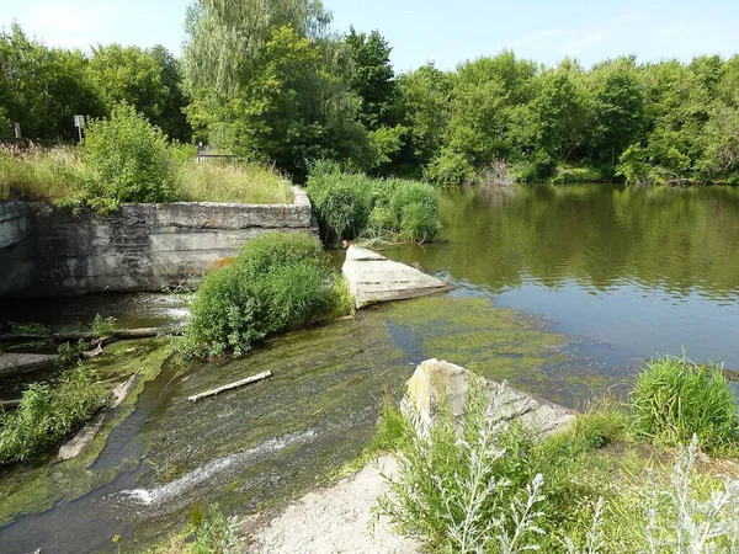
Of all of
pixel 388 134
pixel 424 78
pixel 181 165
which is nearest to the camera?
pixel 181 165

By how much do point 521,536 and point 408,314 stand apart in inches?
305

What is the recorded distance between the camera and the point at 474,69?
58.3 metres

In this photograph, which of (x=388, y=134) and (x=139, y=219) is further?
(x=388, y=134)

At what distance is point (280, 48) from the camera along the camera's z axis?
22.0 metres

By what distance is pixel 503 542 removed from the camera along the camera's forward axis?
2715 millimetres

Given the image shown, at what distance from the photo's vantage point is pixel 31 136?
3008 centimetres

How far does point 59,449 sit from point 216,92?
19646 mm

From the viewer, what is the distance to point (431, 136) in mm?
51375

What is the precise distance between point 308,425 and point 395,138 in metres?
38.3

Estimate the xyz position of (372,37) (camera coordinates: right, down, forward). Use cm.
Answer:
(27, -2087, 4497)

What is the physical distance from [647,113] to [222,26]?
44838 millimetres

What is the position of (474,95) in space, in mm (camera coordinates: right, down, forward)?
(10269, -17716, 50344)

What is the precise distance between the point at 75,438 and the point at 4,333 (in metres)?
5.36

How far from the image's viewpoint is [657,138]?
162 ft

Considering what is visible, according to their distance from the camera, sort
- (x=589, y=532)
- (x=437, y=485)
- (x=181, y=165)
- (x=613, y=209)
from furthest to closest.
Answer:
(x=613, y=209) → (x=181, y=165) → (x=437, y=485) → (x=589, y=532)

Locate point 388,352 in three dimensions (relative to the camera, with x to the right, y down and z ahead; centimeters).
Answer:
(33, 130, 884)

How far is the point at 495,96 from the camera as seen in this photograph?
51.4 metres

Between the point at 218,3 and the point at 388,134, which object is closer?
the point at 218,3

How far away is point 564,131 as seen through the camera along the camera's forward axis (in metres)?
52.1

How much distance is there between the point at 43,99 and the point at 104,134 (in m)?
23.4

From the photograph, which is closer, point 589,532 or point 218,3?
point 589,532

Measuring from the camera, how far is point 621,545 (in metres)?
3.21
